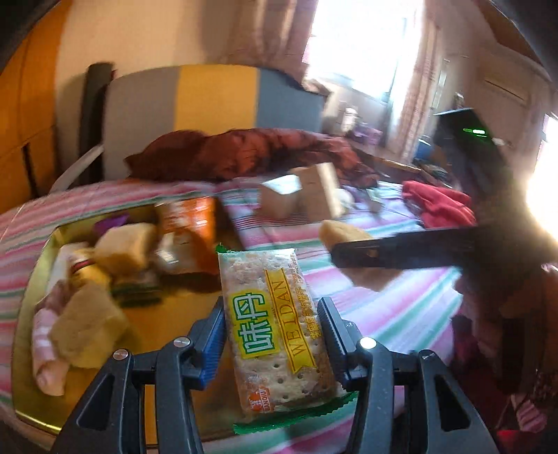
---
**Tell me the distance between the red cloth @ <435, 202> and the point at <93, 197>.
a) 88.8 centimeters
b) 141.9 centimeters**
a

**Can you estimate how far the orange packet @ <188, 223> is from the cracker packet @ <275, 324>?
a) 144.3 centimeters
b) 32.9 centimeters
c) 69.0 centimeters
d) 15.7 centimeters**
d

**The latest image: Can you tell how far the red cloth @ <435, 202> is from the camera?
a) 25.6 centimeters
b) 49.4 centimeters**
b

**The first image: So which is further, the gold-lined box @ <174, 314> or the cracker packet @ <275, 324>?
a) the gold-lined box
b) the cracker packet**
a

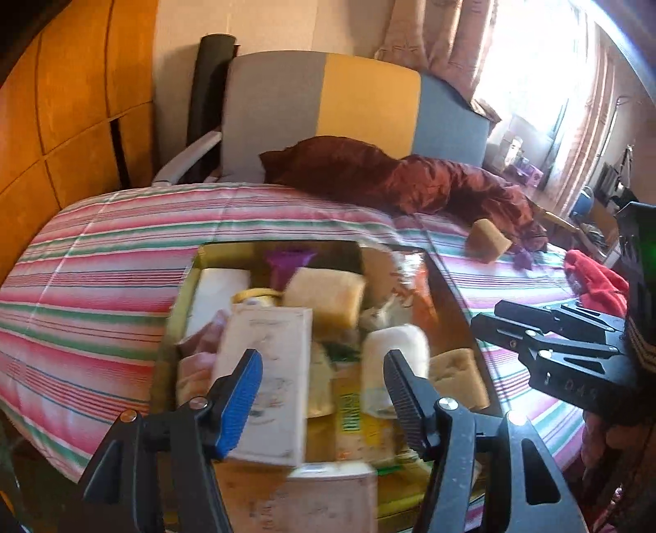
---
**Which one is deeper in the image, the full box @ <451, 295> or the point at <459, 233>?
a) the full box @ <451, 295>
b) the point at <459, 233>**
b

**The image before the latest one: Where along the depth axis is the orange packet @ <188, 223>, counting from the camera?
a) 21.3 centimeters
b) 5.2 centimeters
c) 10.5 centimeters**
a

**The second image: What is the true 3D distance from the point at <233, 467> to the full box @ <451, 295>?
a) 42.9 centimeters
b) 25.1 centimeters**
b

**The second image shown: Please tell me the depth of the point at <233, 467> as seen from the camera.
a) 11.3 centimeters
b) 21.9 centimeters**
a

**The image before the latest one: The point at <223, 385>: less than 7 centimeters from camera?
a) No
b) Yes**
a

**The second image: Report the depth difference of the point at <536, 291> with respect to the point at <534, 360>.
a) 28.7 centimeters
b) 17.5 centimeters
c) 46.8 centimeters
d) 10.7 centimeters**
a

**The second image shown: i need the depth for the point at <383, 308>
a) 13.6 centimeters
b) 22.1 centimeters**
b

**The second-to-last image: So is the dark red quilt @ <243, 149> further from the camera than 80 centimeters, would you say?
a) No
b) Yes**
a

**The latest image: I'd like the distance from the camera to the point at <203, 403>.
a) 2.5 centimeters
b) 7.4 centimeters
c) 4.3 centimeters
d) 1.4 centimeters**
b

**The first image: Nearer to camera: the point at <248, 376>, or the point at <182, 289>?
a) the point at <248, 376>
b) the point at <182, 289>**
a

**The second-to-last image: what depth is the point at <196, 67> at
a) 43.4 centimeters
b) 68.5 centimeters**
b

